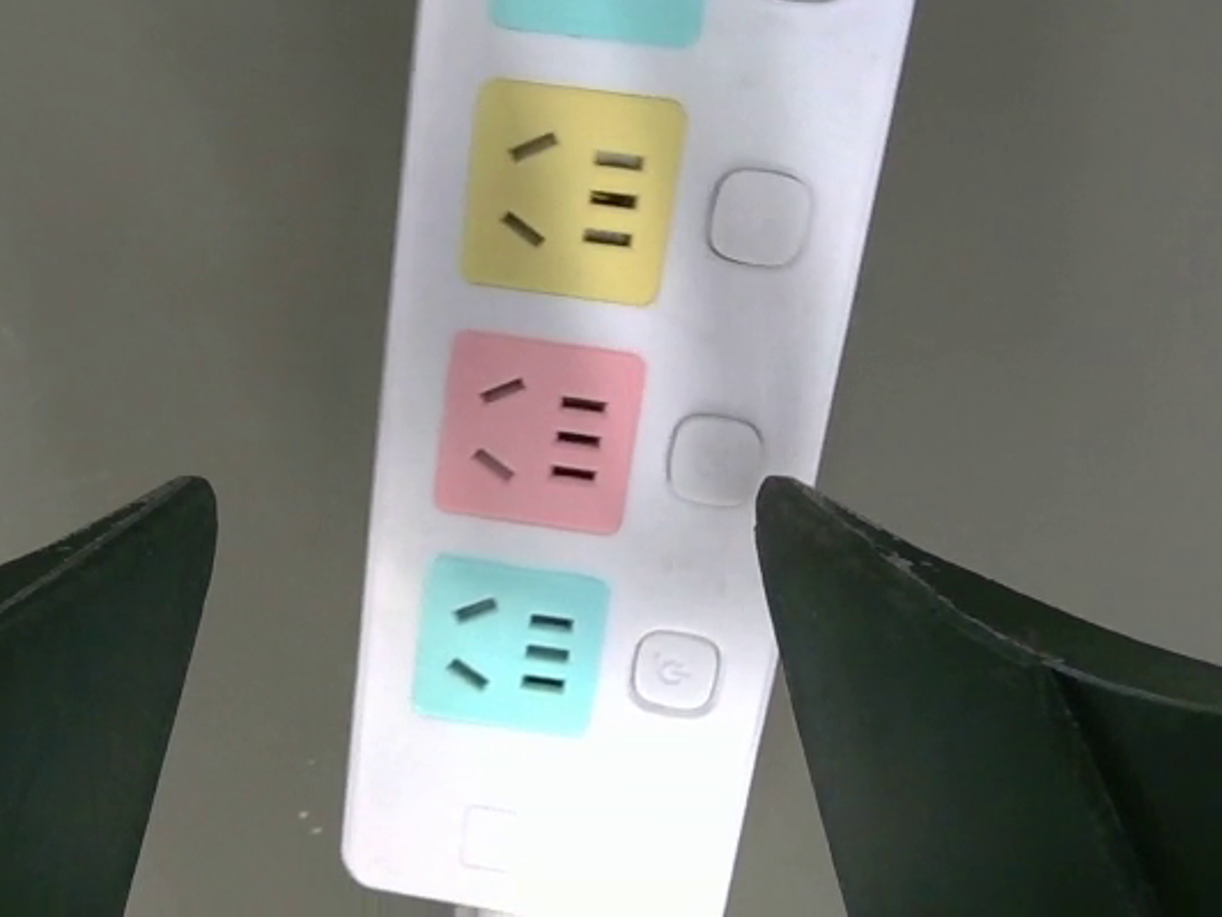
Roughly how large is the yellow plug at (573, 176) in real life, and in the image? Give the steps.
Actual size ≈ 3.2 cm
Opposite edges: (559, 293), (584, 90)
Size in pixels = √((584 − 559)² + (293 − 90)²) = 205 px
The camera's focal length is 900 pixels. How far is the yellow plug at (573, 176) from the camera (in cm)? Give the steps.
Distance from the camera = focal length × actual size ÷ size in pixels = 900 × 3.2 ÷ 205 = 14.0 cm
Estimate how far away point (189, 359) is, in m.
0.192
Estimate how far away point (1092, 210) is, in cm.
17.0
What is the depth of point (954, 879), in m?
0.085
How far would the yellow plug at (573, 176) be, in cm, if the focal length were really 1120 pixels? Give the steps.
Distance from the camera = focal length × actual size ÷ size in pixels = 1120 × 3.2 ÷ 205 = 17.5 cm
